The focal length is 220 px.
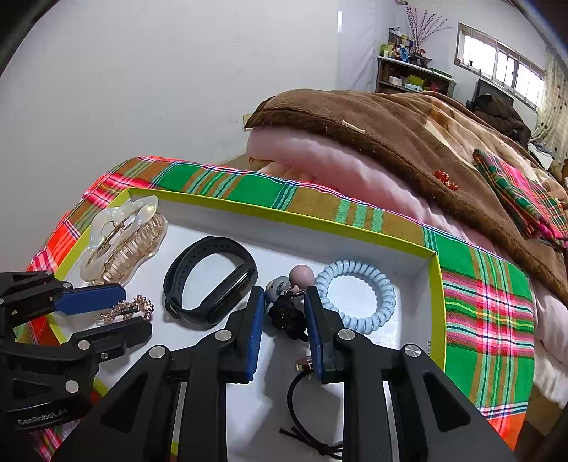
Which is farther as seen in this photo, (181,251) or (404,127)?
(404,127)

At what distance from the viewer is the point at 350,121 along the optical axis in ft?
0.994

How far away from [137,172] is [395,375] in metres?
0.351

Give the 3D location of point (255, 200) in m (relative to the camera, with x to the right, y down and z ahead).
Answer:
(-0.025, -0.035, 0.198)

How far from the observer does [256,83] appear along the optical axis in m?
0.886

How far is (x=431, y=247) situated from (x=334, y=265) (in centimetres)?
9.6

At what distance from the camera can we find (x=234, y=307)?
13.2cm

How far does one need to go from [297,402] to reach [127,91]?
94.7cm

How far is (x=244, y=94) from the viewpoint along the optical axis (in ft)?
2.903

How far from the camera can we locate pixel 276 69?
2.951 ft

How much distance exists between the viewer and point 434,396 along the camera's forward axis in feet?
0.146

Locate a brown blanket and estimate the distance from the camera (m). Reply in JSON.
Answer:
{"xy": [391, 121], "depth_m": 0.326}

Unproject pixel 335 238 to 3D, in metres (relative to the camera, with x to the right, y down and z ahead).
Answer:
(0.035, 0.000, 0.141)

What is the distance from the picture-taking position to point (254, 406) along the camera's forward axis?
0.304 ft

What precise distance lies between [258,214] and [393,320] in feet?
0.384

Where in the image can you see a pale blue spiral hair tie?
[359, 299]

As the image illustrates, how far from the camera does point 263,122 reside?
1.185 feet

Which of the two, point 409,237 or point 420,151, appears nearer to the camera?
point 409,237

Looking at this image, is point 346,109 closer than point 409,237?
No

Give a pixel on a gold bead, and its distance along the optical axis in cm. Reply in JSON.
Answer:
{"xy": [303, 364], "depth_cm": 9.8}
